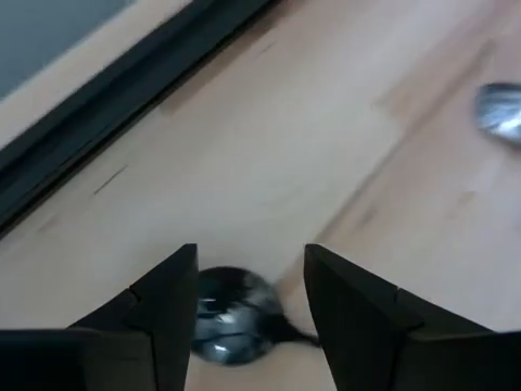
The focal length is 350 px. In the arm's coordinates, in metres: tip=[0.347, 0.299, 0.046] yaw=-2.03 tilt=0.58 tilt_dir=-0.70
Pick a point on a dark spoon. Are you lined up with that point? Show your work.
Dark spoon: at (227, 315)
Spot straight below the gripper: (232, 263)
Offset right in the picture ≈ -0.004 m
Offset up in the picture ≈ -0.019 m
Picture right, in the arm's axes = (cos(yaw), sin(yaw)) = (cos(-2.03), sin(-2.03)) = (-0.443, -0.896)
Picture up, in the arm's axes = (-sin(yaw), cos(yaw)) = (0.896, -0.443)
Move = offset right × picture right + offset up × picture up = -0.004 × (-0.443, -0.896) + (-0.019) × (0.896, -0.443) = (-0.015, 0.012) m
New position = tip + move = (0.347, 0.299) + (-0.015, 0.012) = (0.332, 0.311) m
Length of the move = √((-0.015)² + 0.012²) = 0.019 m
Lined up (within 0.02 m)? 0.019 < 0.02, so yes
